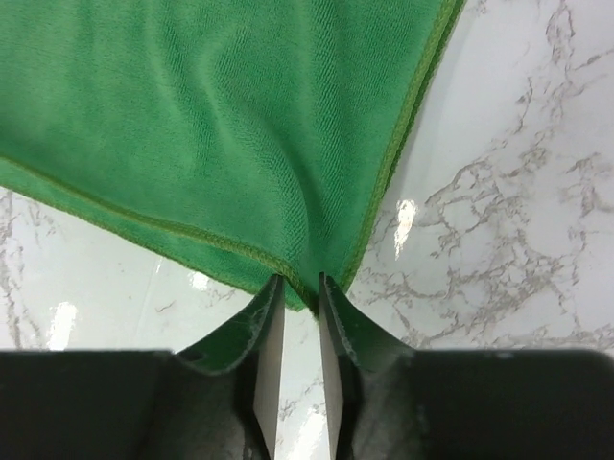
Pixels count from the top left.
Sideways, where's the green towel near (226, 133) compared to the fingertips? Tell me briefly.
Just about 1.4 in left.
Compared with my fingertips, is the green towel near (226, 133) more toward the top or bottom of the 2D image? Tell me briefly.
The green towel near (226, 133) is closer to the top edge than the fingertips.
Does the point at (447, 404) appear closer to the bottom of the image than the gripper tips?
Yes.
